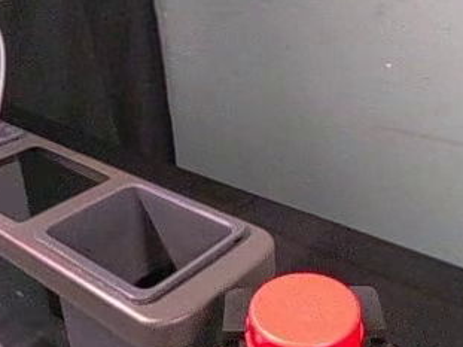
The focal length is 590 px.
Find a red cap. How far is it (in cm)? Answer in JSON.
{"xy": [302, 323], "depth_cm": 13.1}
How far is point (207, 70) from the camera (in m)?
0.963
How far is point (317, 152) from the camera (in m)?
0.881
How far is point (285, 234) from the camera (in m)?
0.487
